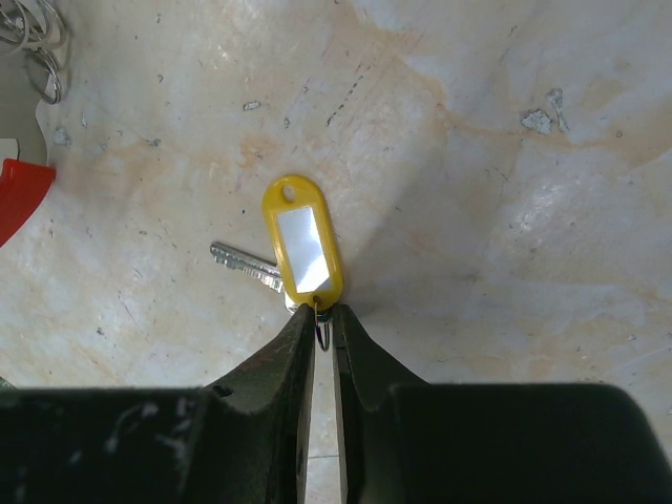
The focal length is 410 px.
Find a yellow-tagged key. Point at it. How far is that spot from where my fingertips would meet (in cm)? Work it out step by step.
Where the fingertips would meet: pixel (325, 311), depth ≈ 14.9 cm
Yellow-tagged key: pixel (295, 205), depth ≈ 14.0 cm
Forward = object depth − fingertip depth = 14.0 − 14.9 = -0.9 cm
Right of the fingertips ≈ -1.0 cm
Down from the fingertips ≈ -3.7 cm
Total distance = √(forward² + right² + down²) = √((-0.9)² + (-1.0)² + (-3.7)²) = 3.9 cm
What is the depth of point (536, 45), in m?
0.105
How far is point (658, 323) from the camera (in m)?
0.121
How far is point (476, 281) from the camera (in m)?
0.132
